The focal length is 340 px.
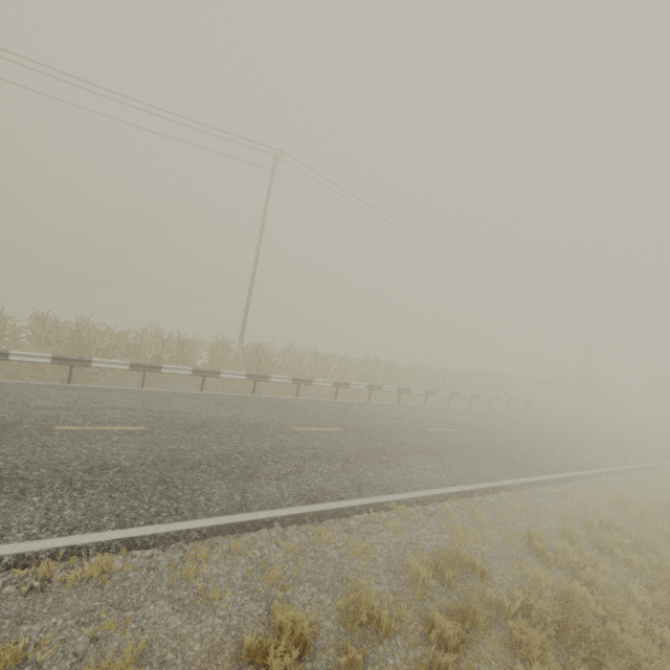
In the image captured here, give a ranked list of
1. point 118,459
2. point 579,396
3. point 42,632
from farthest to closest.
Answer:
point 579,396 → point 118,459 → point 42,632

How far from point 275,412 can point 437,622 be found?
788 centimetres

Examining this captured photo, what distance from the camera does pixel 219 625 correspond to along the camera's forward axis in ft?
13.7

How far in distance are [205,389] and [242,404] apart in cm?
240

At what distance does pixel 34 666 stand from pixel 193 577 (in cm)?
171

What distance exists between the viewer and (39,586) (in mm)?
4055

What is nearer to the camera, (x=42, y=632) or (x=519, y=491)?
(x=42, y=632)

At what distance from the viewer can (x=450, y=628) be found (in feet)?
15.0

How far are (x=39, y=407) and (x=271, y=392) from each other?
795 cm

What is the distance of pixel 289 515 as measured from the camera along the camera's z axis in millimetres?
6402

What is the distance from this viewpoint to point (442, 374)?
22.6 metres

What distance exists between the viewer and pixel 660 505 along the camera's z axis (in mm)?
10773

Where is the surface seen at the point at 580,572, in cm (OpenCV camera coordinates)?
(470, 454, 641)

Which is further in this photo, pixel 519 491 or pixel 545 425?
pixel 545 425

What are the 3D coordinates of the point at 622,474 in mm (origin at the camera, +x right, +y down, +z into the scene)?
(12063, 5867, 14062)

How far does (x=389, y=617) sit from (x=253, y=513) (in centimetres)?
278

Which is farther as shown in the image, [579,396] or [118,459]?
[579,396]

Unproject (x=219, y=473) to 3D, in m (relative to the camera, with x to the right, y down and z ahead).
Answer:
(-2.46, 2.95, 7.12)

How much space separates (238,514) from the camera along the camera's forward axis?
19.9 feet

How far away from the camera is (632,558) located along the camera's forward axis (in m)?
7.37

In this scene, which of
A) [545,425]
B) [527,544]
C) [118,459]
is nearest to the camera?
[118,459]
